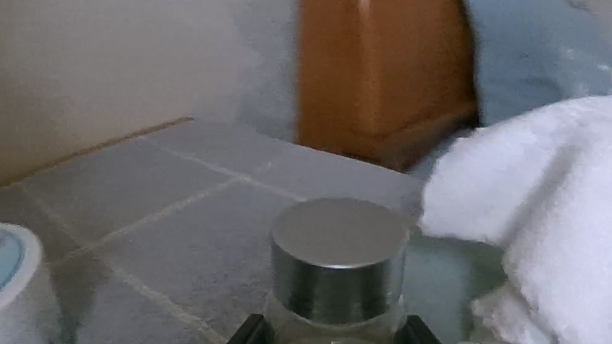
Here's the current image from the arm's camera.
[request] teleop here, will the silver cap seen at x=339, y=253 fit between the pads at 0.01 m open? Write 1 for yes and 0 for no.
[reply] 0
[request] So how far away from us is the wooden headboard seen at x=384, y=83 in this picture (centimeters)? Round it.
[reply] 52 cm
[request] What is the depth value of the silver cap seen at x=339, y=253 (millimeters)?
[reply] 114 mm
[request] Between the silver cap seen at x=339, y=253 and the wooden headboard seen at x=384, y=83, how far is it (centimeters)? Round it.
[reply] 44 cm
